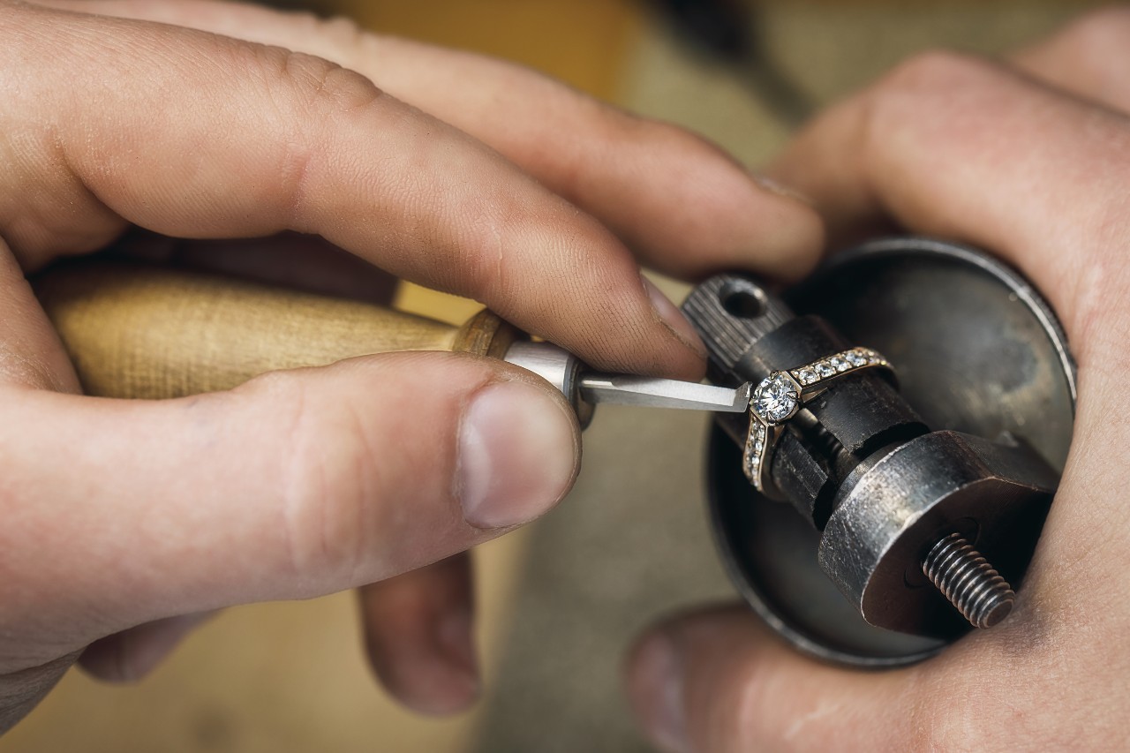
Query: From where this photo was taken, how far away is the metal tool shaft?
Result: Somewhere near 0.153 m.
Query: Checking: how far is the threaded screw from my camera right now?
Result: 0.137 m.
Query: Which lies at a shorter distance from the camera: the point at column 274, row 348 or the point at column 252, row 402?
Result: The point at column 252, row 402, by the look of it.
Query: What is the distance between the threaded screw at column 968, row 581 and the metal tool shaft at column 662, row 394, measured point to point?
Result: It's about 0.041 m.
